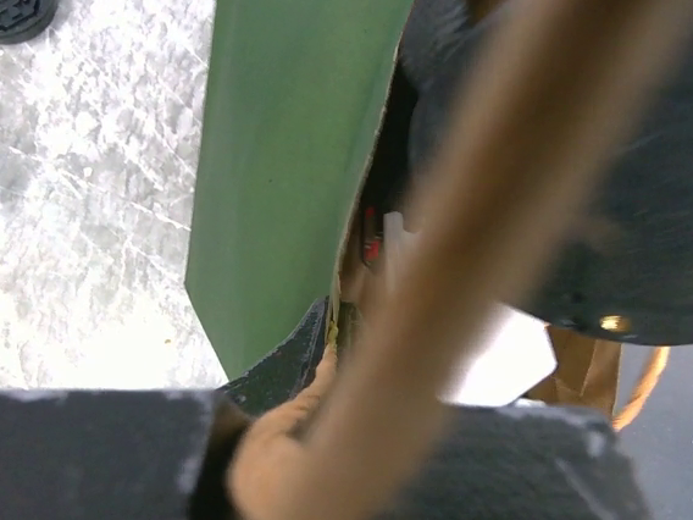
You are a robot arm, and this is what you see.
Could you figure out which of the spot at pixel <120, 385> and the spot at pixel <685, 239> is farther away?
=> the spot at pixel <120, 385>
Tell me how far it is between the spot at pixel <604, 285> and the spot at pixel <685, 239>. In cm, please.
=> 1.6 cm
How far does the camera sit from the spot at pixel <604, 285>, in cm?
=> 7.5 cm
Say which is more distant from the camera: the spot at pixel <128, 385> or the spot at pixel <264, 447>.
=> the spot at pixel <128, 385>
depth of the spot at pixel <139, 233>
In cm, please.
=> 40.3 cm
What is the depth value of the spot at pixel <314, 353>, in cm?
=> 10.0 cm
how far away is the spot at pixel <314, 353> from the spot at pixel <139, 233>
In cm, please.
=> 34.9 cm
